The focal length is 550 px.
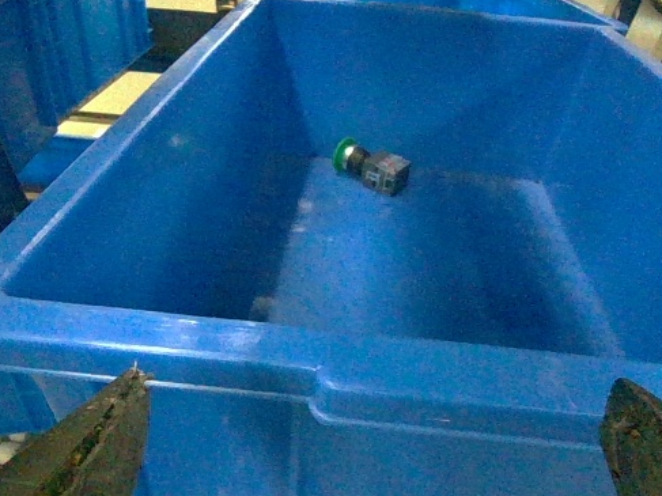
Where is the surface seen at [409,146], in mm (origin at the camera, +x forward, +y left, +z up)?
(613, -88, 113)

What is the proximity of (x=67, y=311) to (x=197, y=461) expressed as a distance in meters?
0.08

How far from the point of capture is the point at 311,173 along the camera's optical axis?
0.60 meters

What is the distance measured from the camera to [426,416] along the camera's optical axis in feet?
0.46

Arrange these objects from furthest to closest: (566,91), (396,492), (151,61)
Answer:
(151,61) → (566,91) → (396,492)

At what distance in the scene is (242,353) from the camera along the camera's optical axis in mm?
147

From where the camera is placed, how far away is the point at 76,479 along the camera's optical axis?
0.236 ft

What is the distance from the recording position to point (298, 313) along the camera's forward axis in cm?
42.6

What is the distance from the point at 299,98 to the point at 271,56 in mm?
54

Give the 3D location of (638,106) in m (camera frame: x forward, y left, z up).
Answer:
(0.431, -0.240, 0.110)

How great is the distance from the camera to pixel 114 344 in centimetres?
14.8

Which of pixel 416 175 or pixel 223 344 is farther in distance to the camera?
pixel 416 175

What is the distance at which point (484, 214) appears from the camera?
22.12 inches

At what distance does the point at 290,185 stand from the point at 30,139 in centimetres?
28.5

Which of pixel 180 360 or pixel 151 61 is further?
pixel 151 61

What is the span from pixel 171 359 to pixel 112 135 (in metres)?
0.15

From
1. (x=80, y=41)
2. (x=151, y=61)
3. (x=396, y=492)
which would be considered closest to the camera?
(x=396, y=492)

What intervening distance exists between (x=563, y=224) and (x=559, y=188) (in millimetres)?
49

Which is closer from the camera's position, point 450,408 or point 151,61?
point 450,408

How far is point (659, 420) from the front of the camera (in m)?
0.08

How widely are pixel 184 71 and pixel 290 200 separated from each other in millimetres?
227

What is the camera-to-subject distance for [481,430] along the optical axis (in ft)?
0.47

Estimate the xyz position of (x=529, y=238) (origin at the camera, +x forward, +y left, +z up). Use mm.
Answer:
(531, -192, 9)
